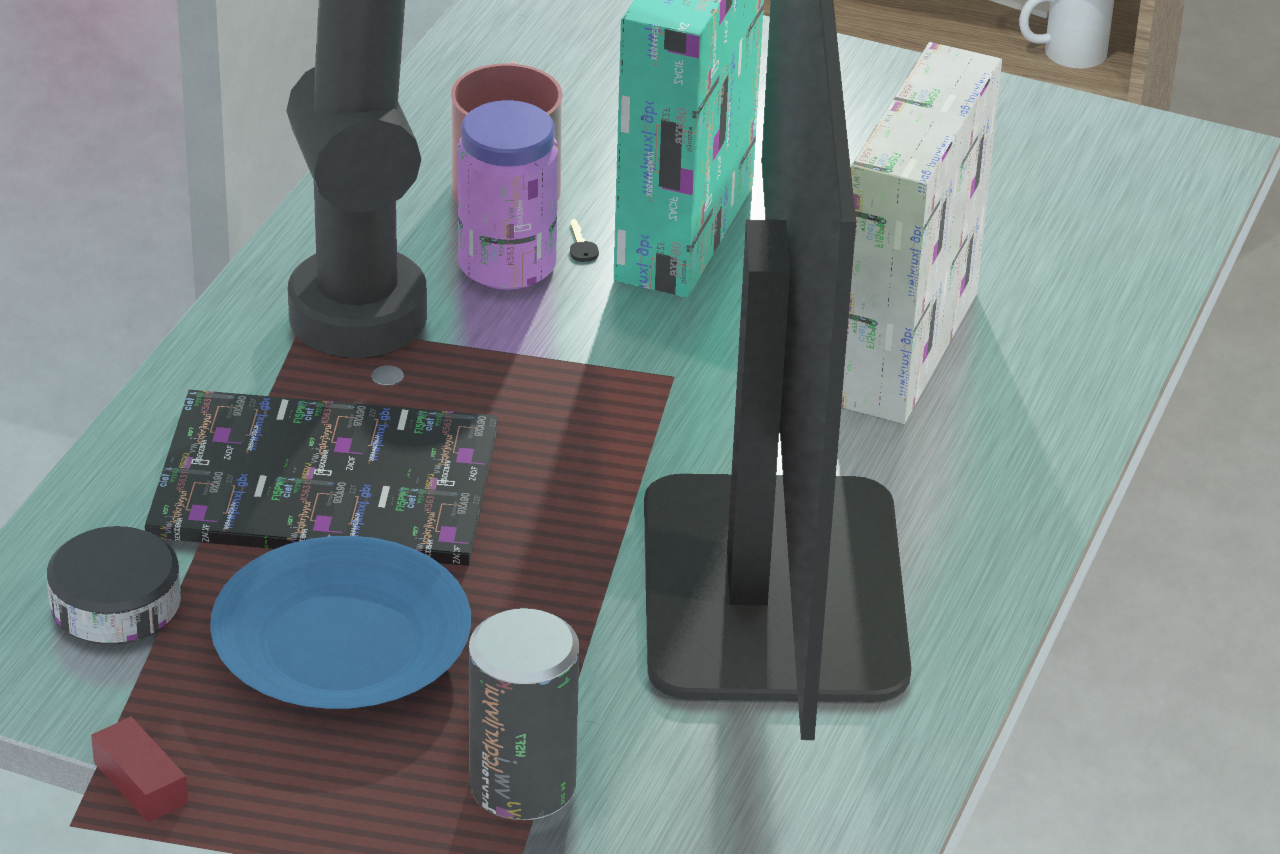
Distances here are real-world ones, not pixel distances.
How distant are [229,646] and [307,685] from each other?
2.22 inches

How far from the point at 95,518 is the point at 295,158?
4.733ft

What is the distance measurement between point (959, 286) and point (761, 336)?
1.308ft

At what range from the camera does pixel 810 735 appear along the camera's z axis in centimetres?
205.4

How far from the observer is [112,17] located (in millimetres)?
4620

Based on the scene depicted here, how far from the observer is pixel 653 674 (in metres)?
2.293

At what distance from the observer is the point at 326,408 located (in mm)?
2495

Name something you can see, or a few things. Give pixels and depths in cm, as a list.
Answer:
- coin (387, 376): 254.0 cm
- box (683, 135): 254.1 cm

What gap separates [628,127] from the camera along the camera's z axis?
255.3 centimetres

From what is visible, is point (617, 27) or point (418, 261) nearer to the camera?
point (418, 261)

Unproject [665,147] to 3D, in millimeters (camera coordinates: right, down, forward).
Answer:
(18, -199, 2553)

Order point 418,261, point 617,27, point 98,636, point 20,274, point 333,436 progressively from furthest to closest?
point 20,274
point 617,27
point 418,261
point 333,436
point 98,636

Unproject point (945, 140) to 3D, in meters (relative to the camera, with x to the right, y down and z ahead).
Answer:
(0.207, -0.194, 2.430)

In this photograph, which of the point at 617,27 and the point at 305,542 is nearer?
the point at 305,542

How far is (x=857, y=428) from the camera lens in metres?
2.513

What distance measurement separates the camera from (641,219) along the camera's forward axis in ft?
8.525

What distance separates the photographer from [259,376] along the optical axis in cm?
254.0

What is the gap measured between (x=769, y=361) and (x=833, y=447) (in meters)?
0.305
